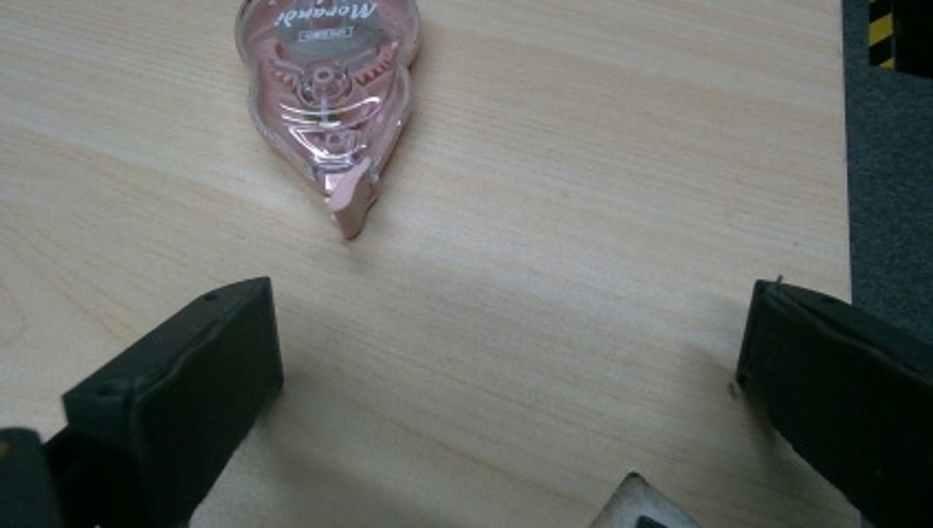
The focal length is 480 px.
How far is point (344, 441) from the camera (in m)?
0.095
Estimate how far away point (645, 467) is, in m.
0.093
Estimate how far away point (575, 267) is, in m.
0.112
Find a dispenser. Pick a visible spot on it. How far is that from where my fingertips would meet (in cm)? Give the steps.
Where the fingertips would meet: pixel (503, 291), depth ~ 11.2 cm
Dispenser: pixel (328, 91), depth ~ 12.0 cm
Ahead = object depth - fingertip depth = 12.0 - 11.2 = 0.8 cm
Right of the fingertips ~ -4.3 cm
Down from the fingertips ~ -5.0 cm
Total distance = sqrt(ahead**2 + right**2 + down**2) = sqrt(0.8**2 + (-4.3)**2 + (-5.0)**2) = 6.6 cm
